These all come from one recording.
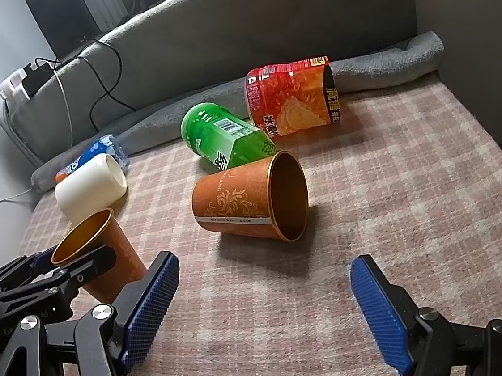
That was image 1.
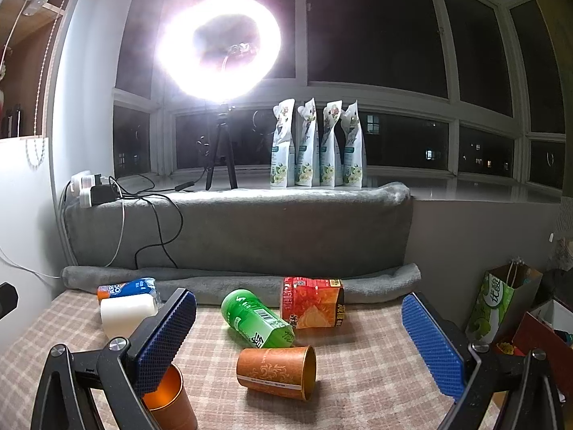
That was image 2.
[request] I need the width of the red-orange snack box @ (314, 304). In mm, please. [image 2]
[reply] Somewhere near 96 mm.
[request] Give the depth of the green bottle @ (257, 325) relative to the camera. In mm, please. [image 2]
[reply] The green bottle @ (257, 325) sits about 317 mm away.
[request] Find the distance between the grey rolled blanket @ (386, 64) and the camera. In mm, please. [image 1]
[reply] 307 mm, roughly.
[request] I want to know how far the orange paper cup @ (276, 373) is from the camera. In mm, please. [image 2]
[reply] Roughly 234 mm from the viewpoint.
